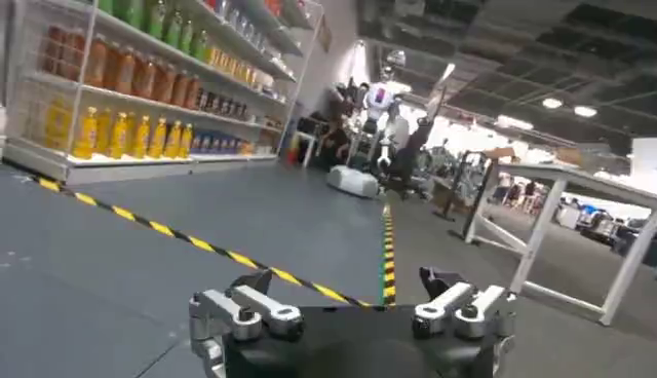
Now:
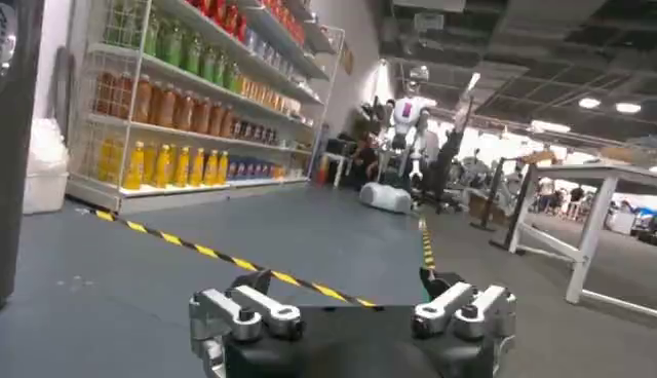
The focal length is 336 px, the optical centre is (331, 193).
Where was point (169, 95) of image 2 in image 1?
[129, 58]
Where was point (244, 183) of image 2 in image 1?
[208, 158]
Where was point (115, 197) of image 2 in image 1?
[62, 166]
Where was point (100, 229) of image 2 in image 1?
[43, 200]
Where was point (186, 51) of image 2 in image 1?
[148, 12]
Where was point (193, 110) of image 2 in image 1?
[155, 77]
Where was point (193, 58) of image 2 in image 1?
[156, 20]
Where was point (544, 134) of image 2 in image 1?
[509, 129]
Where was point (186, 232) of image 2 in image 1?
[140, 207]
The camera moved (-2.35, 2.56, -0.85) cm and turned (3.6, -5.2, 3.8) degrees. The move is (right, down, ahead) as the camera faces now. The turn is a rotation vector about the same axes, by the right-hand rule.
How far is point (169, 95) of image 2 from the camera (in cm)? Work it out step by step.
In image 1: (129, 58)
Lens distortion: small
Without the rotation = (129, 58) rotated by (-3.6, 5.2, -3.8) degrees = (165, 99)
Disparity in x = 165 - 169 = -4 px, too small to triangulate
Depth ≈ 161.5 cm
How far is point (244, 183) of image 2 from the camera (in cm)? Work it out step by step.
In image 1: (208, 158)
Lens distortion: small
Without the rotation = (208, 158) rotated by (-3.6, 5.2, -3.8) degrees = (241, 187)
Disparity in y = 187 - 183 = 4 px, too small to triangulate
Depth ≈ 262.7 cm
